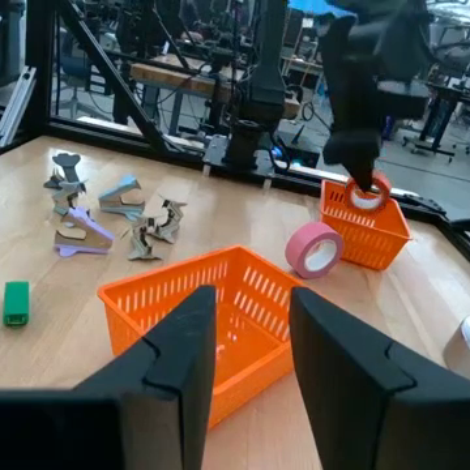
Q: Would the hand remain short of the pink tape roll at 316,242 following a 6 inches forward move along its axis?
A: Yes.
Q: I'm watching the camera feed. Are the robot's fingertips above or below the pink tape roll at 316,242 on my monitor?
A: Below.
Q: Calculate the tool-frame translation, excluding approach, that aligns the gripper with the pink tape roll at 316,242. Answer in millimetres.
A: 95 millimetres to the right and 110 millimetres down.
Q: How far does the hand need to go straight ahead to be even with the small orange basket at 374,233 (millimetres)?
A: About 386 millimetres.
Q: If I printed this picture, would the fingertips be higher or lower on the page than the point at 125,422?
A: Higher.
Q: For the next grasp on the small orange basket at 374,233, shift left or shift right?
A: Right.
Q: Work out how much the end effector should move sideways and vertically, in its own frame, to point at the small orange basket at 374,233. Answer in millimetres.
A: 180 millimetres to the right and 123 millimetres down.
